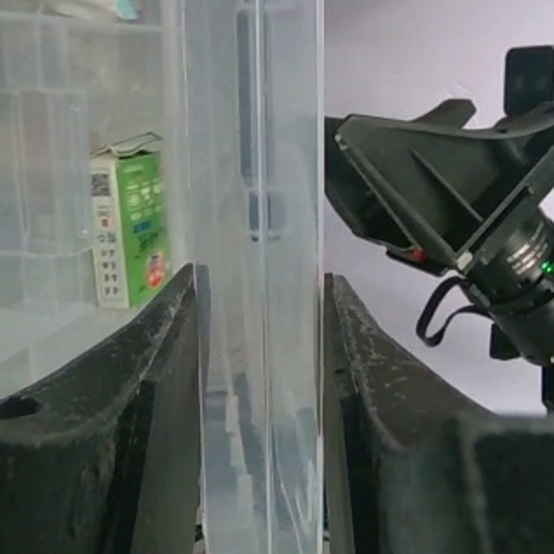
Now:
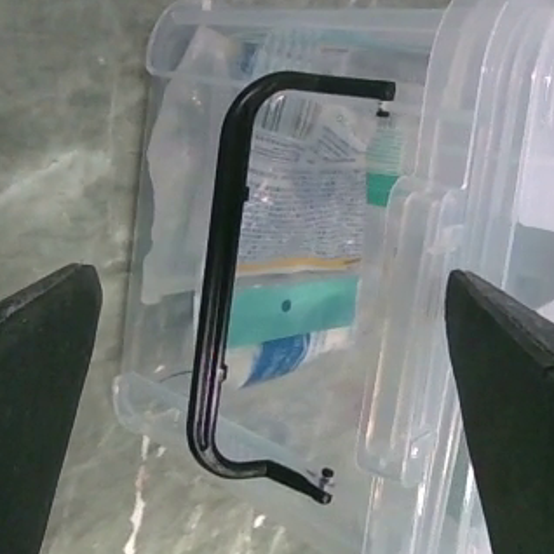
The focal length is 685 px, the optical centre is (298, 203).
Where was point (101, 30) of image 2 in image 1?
out of view
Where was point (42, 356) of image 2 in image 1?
on the gripper
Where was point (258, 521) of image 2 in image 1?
out of view
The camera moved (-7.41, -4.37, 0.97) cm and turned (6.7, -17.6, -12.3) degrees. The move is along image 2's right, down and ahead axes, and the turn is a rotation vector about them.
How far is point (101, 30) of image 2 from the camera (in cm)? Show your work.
In image 1: out of view, so can't triangulate
Estimated depth ≈ 21.1 cm
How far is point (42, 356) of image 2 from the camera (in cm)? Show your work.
In image 1: it moves with the camera, so can't triangulate
Estimated depth ≈ 12.0 cm
